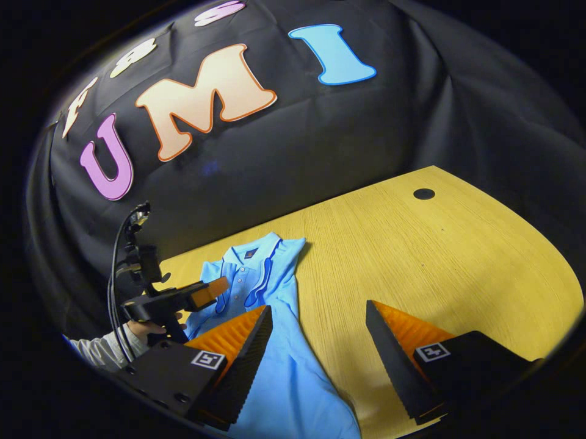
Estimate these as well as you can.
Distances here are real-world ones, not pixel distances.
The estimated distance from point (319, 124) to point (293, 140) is 7.9 centimetres.
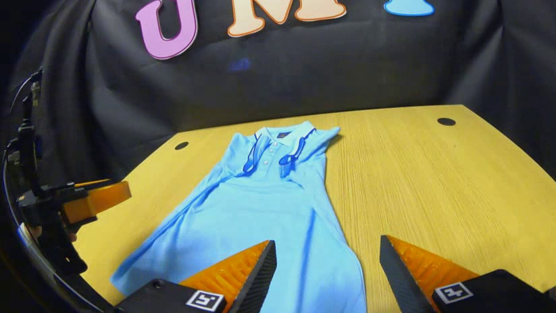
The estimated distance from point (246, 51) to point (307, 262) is 62.7 centimetres.
